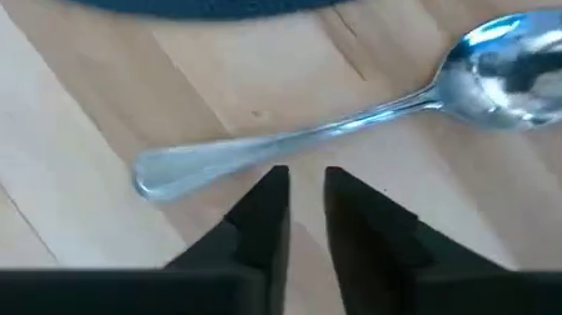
the spoon at pixel (482, 83) from gripper fingertips:
3 in.
